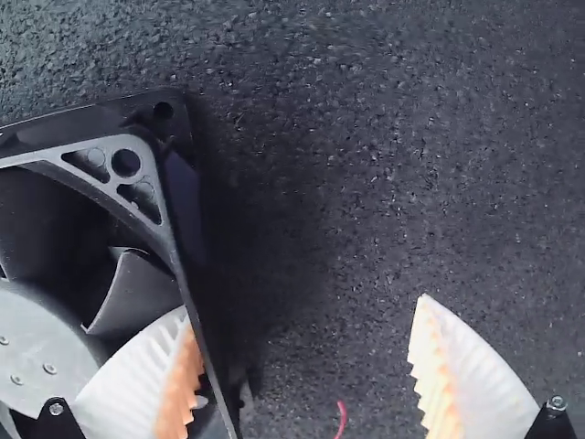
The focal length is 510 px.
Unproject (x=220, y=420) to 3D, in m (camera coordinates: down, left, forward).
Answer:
(0.045, 0.019, 0.110)

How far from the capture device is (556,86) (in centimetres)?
9.9

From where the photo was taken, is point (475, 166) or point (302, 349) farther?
point (302, 349)

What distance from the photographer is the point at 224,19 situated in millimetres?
92

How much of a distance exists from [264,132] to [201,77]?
1.8cm

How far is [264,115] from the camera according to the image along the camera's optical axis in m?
0.10

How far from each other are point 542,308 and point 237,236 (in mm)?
89

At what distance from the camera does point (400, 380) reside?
139mm

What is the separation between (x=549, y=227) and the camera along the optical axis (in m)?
0.12

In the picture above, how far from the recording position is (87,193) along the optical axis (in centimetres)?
7.6

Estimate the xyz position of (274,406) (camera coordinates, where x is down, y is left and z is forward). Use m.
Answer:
(0.052, 0.007, 0.142)

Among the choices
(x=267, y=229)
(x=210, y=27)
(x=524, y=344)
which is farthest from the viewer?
(x=524, y=344)

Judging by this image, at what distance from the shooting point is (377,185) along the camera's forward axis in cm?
11.0

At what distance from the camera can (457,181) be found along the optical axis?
0.11 metres

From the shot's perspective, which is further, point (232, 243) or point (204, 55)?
point (232, 243)

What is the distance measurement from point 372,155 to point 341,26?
0.03 meters

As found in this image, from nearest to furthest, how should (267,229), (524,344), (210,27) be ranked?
(210,27) < (267,229) < (524,344)

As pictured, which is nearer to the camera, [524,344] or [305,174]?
[305,174]

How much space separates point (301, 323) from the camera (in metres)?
0.13

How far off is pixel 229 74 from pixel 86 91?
0.106 ft

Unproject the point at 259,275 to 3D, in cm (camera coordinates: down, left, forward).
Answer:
(1.1, 1.0, 12.0)

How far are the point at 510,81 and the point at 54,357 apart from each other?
0.12 meters

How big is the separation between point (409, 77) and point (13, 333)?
0.10 meters
